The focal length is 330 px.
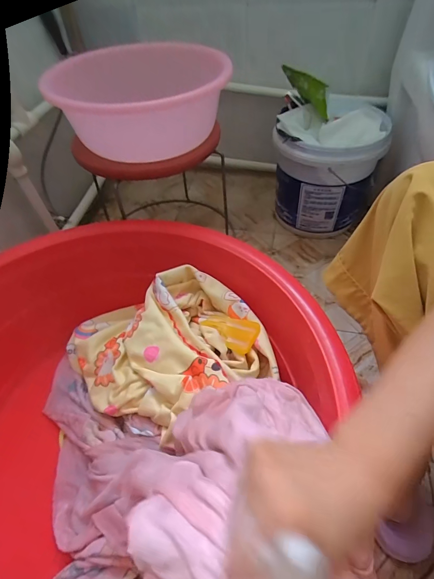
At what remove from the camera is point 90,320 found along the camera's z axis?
668 mm

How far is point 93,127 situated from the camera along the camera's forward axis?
525mm

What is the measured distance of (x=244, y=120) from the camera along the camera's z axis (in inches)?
39.47

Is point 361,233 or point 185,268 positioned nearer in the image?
point 361,233

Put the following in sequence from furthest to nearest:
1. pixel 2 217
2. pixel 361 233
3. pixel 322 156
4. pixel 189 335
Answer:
pixel 2 217 → pixel 322 156 → pixel 189 335 → pixel 361 233

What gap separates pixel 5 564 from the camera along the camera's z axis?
1.521 feet

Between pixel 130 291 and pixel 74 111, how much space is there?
1.083 feet

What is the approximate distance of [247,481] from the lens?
0.693ft

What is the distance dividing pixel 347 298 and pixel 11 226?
2.508 feet

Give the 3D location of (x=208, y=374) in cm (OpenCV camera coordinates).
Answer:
(-1.3, 12.5, 48.3)

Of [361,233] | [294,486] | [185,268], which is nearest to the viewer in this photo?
[294,486]

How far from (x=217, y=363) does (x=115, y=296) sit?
29.8cm

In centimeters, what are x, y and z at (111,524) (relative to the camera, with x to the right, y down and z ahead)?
(-13.8, 30.8, 42.7)

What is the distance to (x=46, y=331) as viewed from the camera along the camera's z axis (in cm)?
65.1

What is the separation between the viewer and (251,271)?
0.556m

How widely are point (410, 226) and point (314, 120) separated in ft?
1.703

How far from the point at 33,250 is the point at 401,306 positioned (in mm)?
590

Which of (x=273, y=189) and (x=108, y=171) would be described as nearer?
(x=108, y=171)

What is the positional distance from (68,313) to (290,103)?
69.8 cm

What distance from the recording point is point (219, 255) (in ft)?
1.915

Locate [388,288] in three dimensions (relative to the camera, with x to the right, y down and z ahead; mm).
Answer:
(175, -1, 334)

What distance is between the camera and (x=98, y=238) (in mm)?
604
